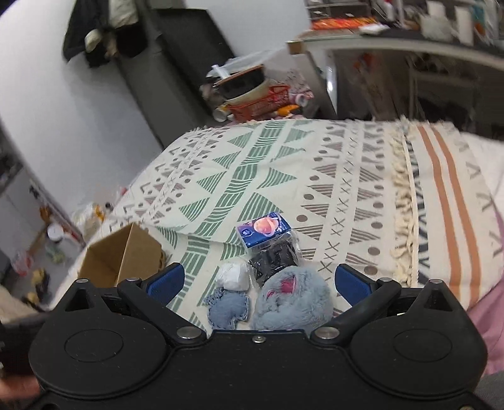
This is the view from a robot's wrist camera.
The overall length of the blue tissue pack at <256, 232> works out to 0.070 m.
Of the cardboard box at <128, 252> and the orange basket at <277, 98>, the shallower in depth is the cardboard box.
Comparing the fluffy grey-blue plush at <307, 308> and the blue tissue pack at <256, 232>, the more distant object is the blue tissue pack.
